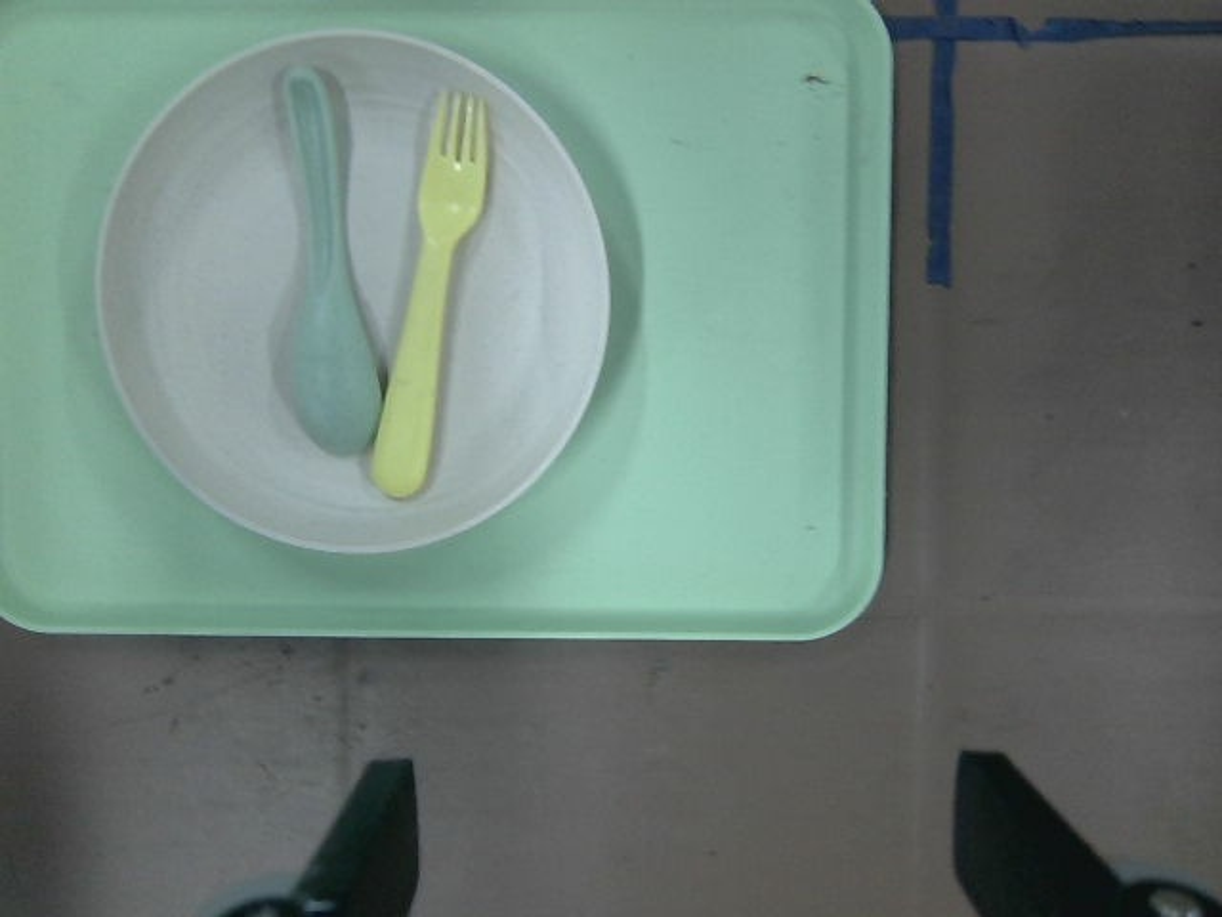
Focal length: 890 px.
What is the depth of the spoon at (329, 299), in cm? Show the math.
True span ≈ 15.3 cm
Edge pixels: (315, 70), (340, 453)
Span in the image = √((340 − 315)² + (453 − 70)²) = 384 px
Depth = focal length × true span ÷ span in the image = 890 × 15.3 ÷ 384 = 35.5 cm
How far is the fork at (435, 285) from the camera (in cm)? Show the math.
True span ≈ 16.4 cm
Edge pixels: (398, 498), (469, 97)
Span in the image = √((469 − 398)² + (498 − 97)²) = 407 px
Depth = focal length × true span ÷ span in the image = 890 × 16.4 ÷ 407 = 35.9 cm
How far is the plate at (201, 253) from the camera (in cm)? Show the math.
True span ≈ 20.0 cm
Edge pixels: (98, 291), (608, 291)
Span in the image = 608 − 98 = 510 px
Depth = focal length × true span ÷ span in the image = 890 × 20.0 ÷ 510 = 34.9 cm
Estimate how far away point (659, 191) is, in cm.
37.0
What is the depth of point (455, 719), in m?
0.38
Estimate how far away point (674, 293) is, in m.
0.37
